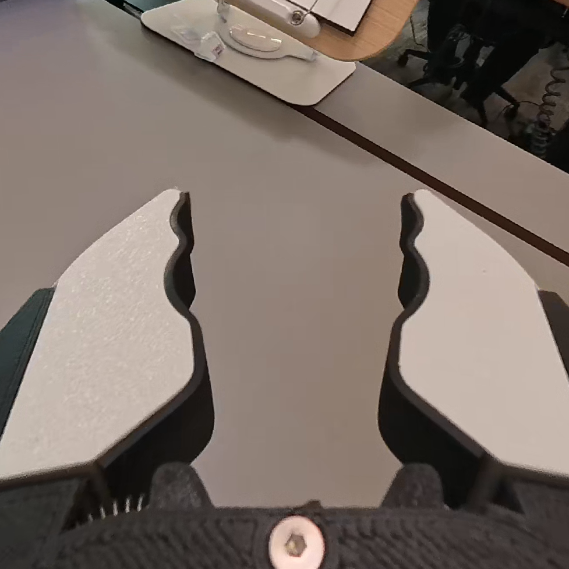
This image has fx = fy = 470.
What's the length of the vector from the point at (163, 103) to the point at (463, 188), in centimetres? 30.1 cm.
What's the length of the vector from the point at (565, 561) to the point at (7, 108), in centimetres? 42.4 cm.
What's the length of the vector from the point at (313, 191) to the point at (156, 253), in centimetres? 30.4 cm.
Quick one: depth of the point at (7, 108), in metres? 0.354 m.
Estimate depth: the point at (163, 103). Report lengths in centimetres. 40.9 cm.
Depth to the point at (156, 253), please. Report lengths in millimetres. 100 mm.
